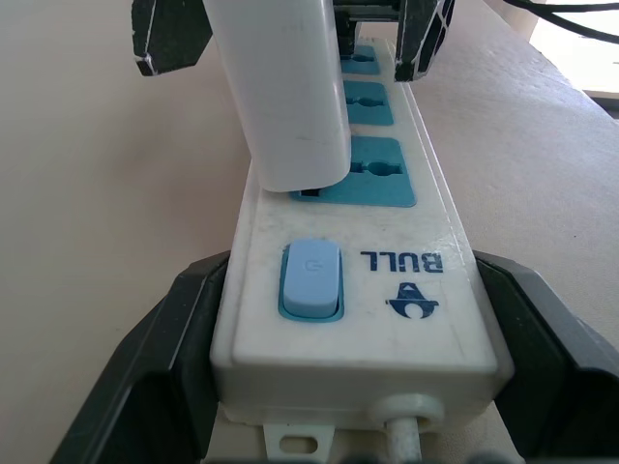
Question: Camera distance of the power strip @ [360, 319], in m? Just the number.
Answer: 0.074

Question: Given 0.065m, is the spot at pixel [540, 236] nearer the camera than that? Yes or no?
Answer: no

